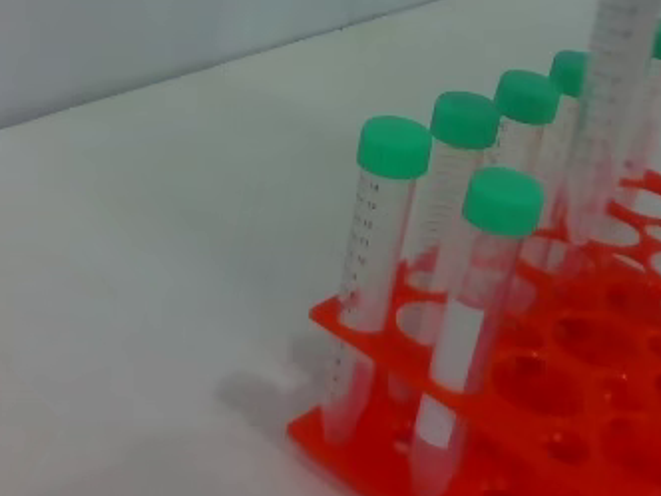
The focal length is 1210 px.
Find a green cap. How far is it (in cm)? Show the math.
Location: (504, 198)
Opposite edges: (469, 193), (540, 210)
Span in pixels = √((540 - 469)² + (210 - 193)²) = 73 px
True span ≈ 1.9 cm
Depth = focal length × true span / span in pixels = 1210 × 1.9 / 73 = 31.5 cm
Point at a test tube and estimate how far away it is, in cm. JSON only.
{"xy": [393, 154], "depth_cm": 33.6}
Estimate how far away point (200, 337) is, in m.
0.437
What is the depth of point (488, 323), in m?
0.337
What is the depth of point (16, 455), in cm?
36.8
